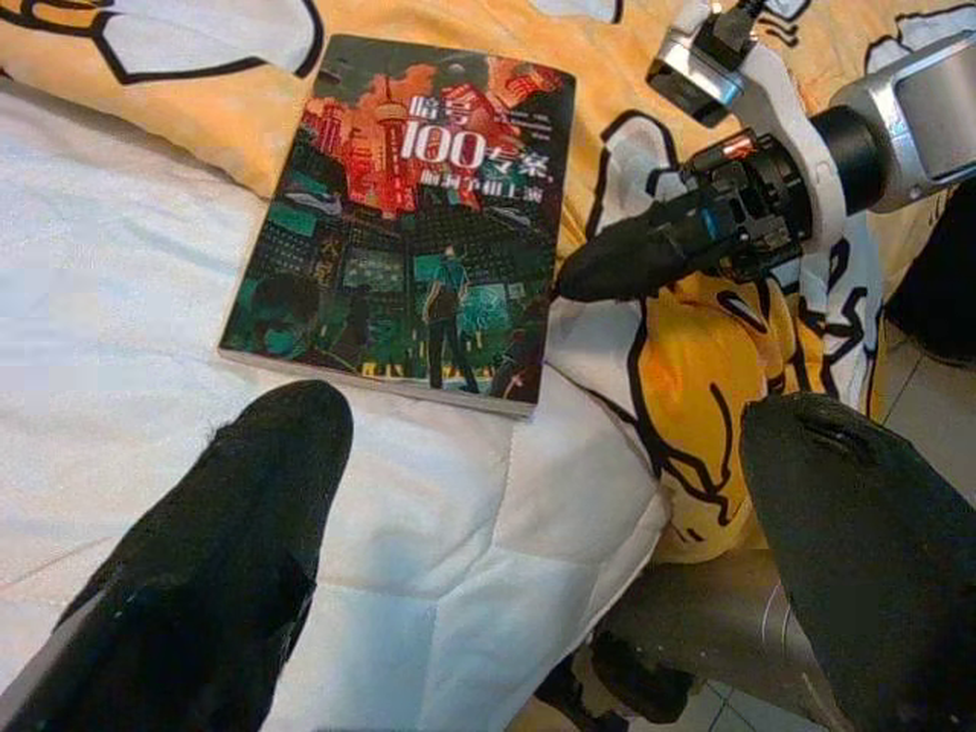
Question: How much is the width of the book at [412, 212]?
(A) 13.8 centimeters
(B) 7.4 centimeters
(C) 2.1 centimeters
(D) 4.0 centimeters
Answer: A

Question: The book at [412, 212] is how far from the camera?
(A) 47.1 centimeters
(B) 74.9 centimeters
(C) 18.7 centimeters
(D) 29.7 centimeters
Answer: D

